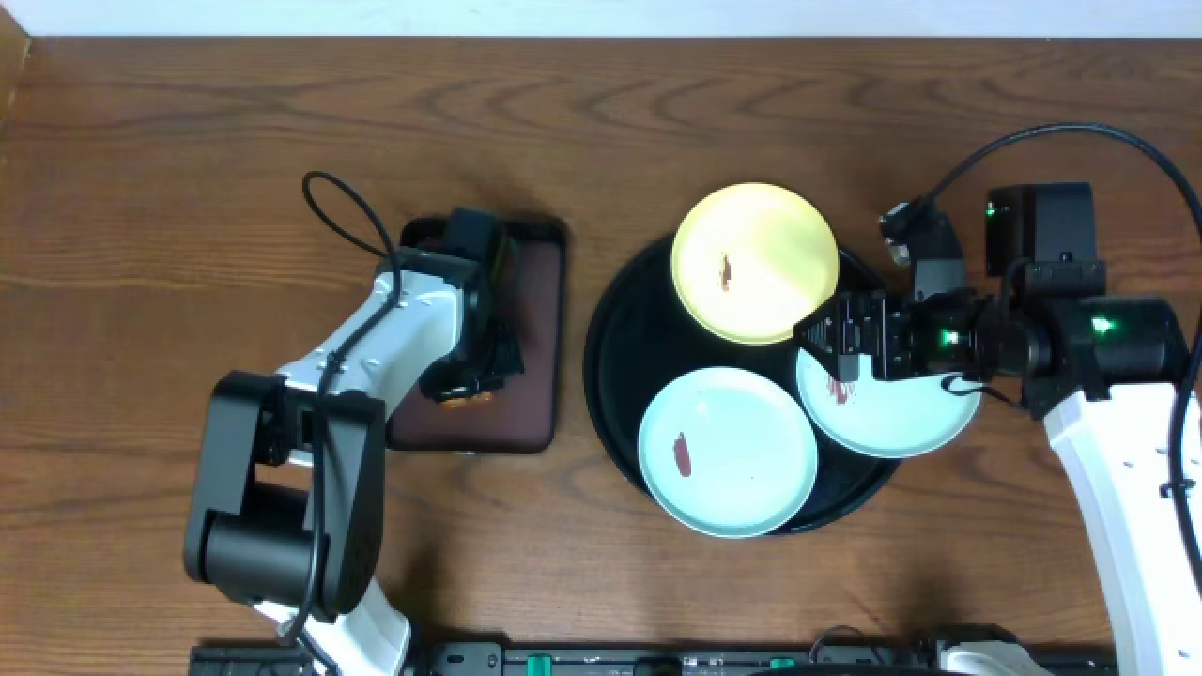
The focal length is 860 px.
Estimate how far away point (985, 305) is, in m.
0.584
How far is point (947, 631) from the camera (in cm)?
70.8
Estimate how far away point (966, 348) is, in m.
0.596
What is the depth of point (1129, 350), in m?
0.468
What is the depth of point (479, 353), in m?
0.774
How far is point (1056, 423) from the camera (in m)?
0.486
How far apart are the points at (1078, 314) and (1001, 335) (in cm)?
4.7
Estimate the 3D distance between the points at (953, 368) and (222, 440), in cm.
48.3
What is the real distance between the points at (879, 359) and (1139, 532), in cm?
22.2
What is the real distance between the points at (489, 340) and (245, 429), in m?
0.329
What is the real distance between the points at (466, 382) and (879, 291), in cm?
39.3
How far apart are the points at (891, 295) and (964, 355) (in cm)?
6.6
